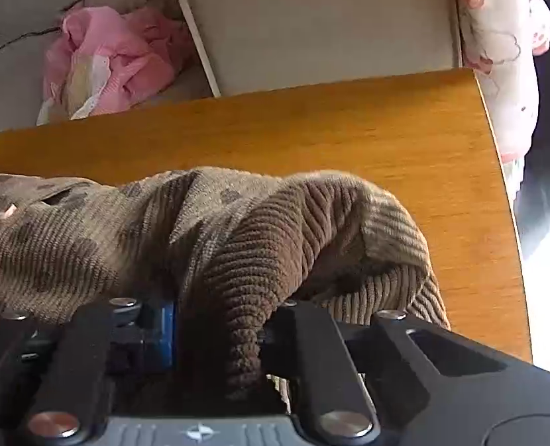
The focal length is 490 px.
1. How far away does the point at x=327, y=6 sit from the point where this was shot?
37.4 centimetres
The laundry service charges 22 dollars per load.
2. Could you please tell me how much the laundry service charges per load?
22 dollars
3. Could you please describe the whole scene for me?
A dark gripper is holding a piece of brown ribbed fabric over a smooth wooden surface. Behind it are a pale grey-beige surface and a crumpled pink item, with a white and pink patterned item at the upper right.
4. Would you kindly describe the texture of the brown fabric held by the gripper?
It has a ribbed texture with narrow raised lines running along it.
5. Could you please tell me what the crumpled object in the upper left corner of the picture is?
A crumpled pink cloth
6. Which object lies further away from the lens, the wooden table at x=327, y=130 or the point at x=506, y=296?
the wooden table at x=327, y=130
